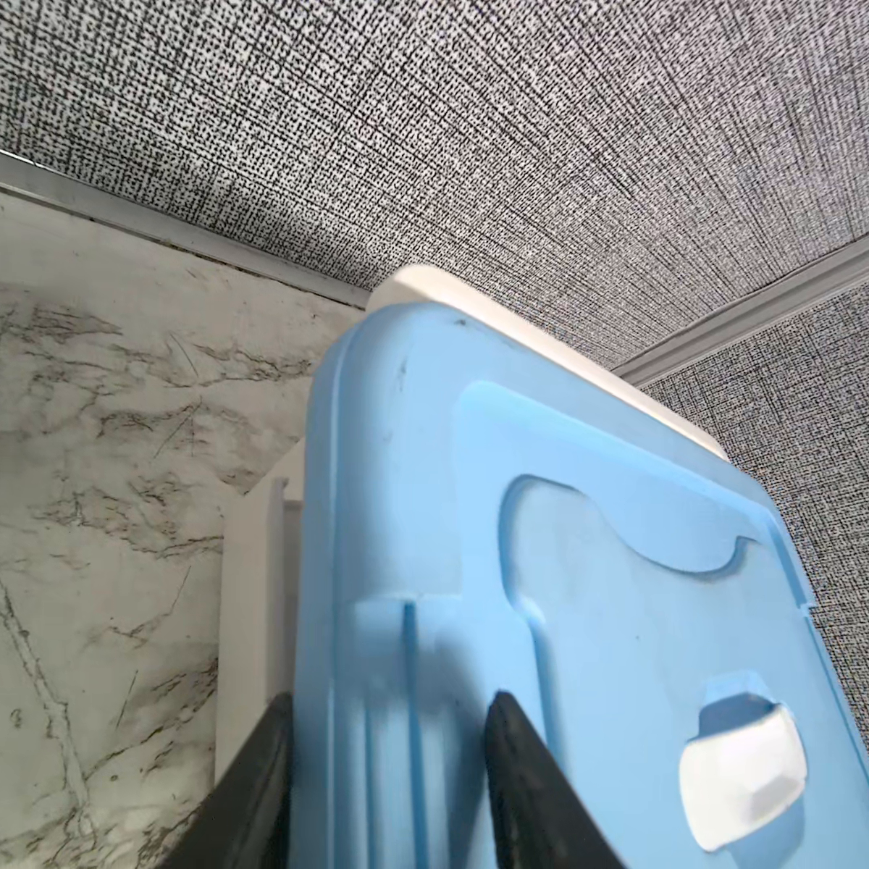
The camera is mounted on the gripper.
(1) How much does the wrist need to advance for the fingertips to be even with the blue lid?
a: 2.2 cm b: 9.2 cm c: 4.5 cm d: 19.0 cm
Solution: c
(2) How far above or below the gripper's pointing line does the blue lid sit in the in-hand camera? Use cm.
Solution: 0.5 cm up
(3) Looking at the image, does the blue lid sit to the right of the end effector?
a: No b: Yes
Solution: b
